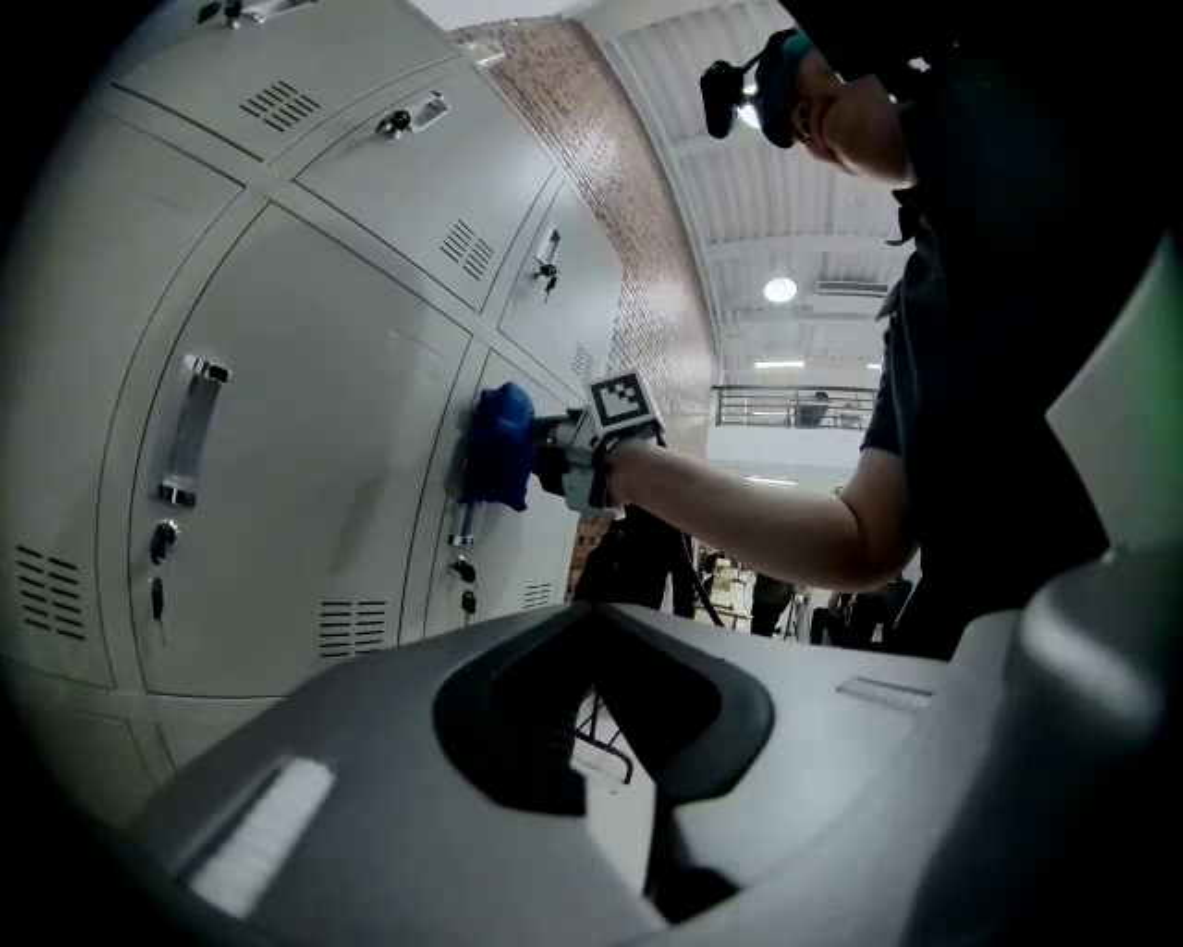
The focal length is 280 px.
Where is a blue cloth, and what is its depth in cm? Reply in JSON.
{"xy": [500, 465], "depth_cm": 31.3}
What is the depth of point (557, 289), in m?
0.439
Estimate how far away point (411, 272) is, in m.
0.226
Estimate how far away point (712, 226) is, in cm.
304.6
